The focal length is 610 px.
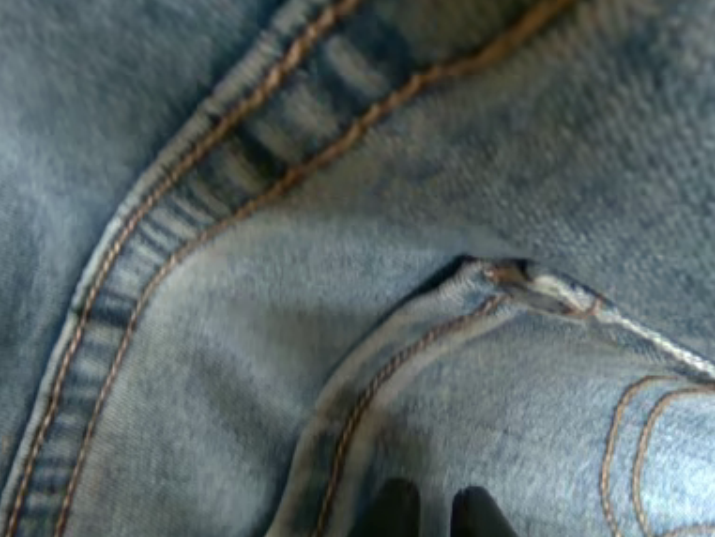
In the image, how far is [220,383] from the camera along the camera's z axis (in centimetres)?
10.2

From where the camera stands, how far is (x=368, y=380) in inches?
3.96

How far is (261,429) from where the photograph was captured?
0.339 ft

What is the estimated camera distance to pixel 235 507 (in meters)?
0.104

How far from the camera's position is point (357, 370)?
101mm

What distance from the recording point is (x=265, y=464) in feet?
0.341
